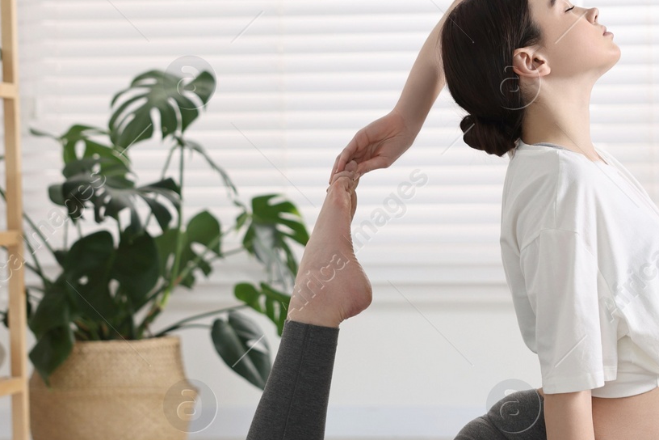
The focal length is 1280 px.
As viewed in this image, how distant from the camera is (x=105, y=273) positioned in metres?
2.90

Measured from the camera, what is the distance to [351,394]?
3345 millimetres

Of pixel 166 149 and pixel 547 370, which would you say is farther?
pixel 166 149

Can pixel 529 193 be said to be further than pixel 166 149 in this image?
No

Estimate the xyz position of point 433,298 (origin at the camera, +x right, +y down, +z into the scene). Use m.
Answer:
(0.27, 0.20, 3.30)

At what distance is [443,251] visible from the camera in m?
3.30

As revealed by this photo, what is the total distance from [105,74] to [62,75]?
118 mm

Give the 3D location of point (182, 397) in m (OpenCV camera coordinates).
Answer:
(-0.35, 0.42, 3.02)

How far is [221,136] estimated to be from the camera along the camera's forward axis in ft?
11.2

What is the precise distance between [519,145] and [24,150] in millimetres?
2158

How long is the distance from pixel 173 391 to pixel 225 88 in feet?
2.79

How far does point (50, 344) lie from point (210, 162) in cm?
55

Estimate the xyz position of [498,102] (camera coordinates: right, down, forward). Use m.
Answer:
(0.21, -0.15, 1.62)

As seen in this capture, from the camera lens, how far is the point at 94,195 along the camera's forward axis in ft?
9.25

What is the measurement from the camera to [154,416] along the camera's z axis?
3.00 meters

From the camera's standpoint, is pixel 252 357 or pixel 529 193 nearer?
pixel 529 193

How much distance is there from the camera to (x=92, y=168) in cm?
292

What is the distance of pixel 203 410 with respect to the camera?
11.0ft

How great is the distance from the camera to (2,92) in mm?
2893

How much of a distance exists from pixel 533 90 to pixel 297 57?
184 cm

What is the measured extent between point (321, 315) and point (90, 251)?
52.9 inches
